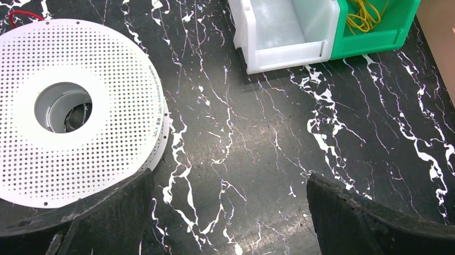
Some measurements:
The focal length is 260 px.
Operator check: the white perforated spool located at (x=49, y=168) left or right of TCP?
Left, that's it.
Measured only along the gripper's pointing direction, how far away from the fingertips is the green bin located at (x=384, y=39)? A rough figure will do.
Approximately 27 centimetres.
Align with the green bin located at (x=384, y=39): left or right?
Right, as far as I can tell.
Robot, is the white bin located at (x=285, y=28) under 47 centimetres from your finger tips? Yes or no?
Yes.
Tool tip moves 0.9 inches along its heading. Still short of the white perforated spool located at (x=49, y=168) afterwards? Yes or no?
Yes.
